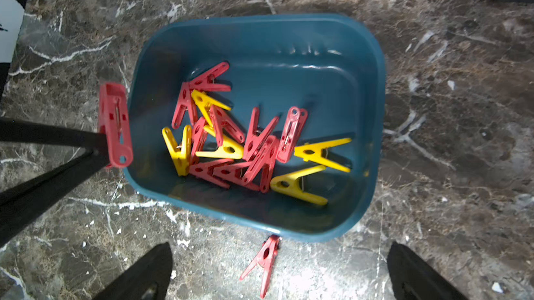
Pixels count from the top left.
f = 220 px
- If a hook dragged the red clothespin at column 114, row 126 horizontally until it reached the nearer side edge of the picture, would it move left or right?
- left
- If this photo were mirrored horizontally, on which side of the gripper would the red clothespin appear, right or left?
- right
